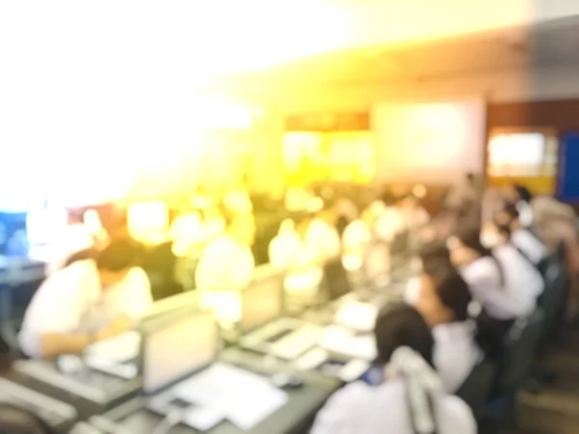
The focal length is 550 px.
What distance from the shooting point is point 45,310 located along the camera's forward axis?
2234 mm

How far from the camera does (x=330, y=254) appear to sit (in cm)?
355

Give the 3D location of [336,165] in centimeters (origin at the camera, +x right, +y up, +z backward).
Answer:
(26, 29, -311)

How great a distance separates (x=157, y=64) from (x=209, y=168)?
75cm

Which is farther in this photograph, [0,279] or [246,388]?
[0,279]

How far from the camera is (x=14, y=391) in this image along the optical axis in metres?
1.78

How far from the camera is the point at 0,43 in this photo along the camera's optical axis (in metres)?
2.22

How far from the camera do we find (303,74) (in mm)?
3275

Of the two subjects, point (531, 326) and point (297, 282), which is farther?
point (297, 282)

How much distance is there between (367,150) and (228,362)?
1.51 meters

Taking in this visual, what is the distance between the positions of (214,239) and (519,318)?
1.69 m

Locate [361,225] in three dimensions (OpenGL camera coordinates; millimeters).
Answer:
(483, -55, -3721)

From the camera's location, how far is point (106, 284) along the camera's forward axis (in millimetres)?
2400

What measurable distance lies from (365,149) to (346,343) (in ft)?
3.97

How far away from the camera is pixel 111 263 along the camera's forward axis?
231cm

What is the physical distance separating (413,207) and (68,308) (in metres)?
2.01

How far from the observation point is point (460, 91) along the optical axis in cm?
303

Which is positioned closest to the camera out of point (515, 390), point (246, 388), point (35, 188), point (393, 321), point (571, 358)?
point (393, 321)

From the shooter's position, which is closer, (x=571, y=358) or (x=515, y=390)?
(x=515, y=390)

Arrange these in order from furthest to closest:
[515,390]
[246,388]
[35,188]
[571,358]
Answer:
[571,358] > [35,188] > [515,390] > [246,388]

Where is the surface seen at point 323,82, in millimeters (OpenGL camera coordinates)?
(199, 781, -3209)

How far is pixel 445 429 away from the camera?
1433mm

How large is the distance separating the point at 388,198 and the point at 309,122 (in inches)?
25.5
